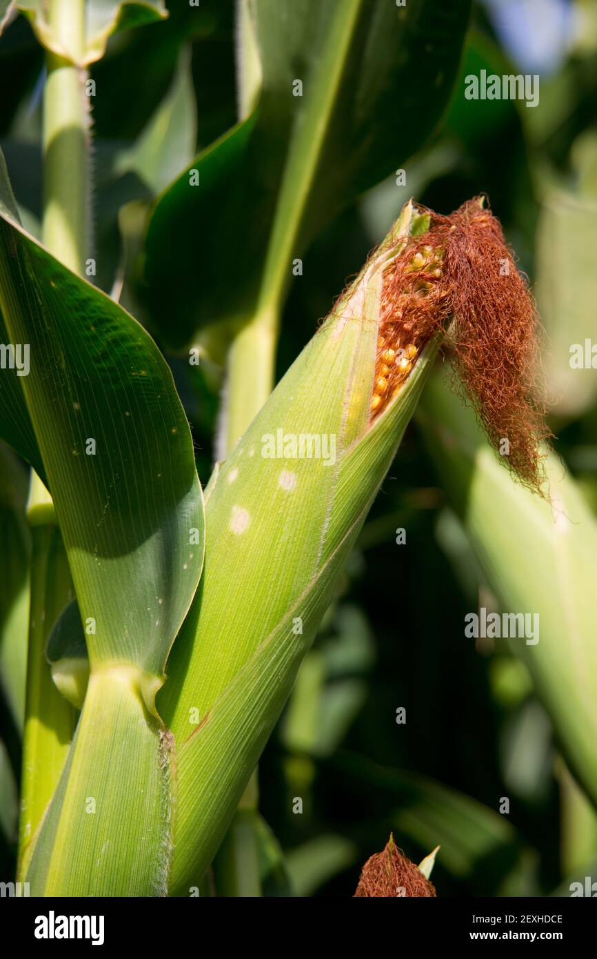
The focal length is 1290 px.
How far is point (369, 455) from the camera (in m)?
0.44
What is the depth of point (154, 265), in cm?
58.8
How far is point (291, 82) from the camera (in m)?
0.55
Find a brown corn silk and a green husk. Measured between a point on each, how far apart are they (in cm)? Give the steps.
Brown corn silk: pixel (474, 327), depth: about 46.6 cm
Green husk: pixel (278, 559), depth: about 43.1 cm
Offset across the image: about 10.8 cm
Depth offset = 46.6 - 43.1 = 3.5 cm
Straight-line distance = sqrt(offset across the image^2 + depth offset^2) = sqrt(10.8^2 + 3.5^2) = 11.4 cm
